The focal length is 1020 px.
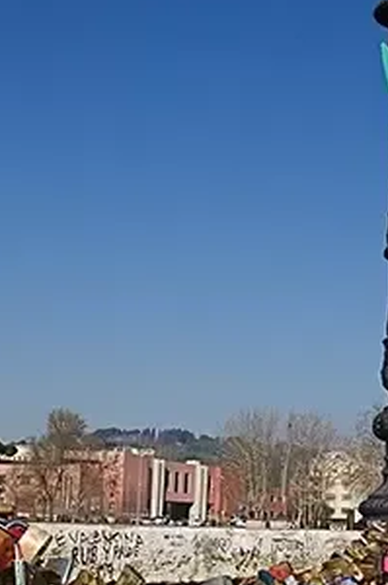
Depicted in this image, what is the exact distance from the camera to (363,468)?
6633 cm

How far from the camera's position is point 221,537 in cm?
564

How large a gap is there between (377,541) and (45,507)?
1882 inches

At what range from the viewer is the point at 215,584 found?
364 centimetres

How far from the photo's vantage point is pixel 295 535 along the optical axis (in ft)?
20.9

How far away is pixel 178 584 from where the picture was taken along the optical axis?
425cm

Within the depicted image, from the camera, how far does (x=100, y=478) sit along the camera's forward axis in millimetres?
67742

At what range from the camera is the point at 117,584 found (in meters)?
3.21

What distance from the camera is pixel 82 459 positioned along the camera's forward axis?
2664 inches

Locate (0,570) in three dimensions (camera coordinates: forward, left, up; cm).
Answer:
(263, 50, -72)

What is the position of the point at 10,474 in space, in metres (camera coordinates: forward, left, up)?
(56.62, 10.09, -10.09)

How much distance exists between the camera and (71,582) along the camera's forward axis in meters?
2.95

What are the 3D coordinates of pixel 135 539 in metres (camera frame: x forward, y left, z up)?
(5.49, 0.31, -1.33)
